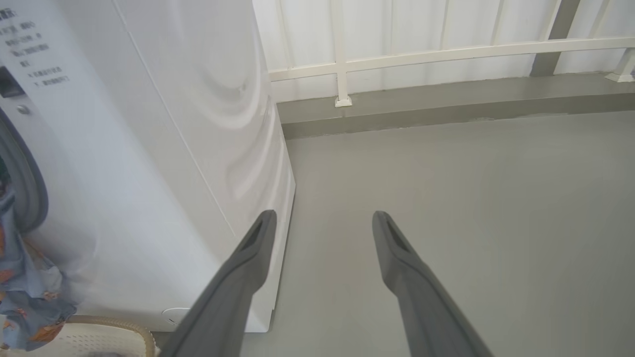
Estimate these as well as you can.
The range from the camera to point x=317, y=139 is 106 cm.
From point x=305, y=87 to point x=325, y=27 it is 26 cm.
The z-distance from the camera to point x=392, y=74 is 106 cm.
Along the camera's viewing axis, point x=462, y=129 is 92 cm out.
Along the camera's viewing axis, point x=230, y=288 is 7 cm out.
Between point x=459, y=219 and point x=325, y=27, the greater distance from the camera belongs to point x=325, y=27.
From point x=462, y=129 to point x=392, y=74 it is 39 cm.
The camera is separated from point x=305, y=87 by 112 cm.
